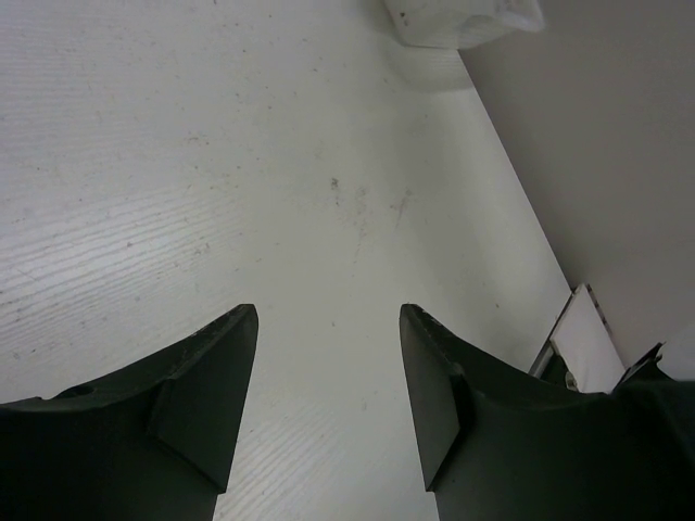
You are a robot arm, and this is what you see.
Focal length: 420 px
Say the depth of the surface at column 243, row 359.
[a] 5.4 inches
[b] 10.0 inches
a
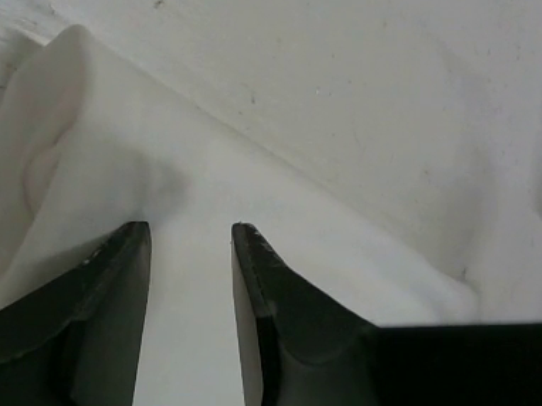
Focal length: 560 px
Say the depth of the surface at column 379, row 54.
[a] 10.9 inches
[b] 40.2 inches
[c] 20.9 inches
a
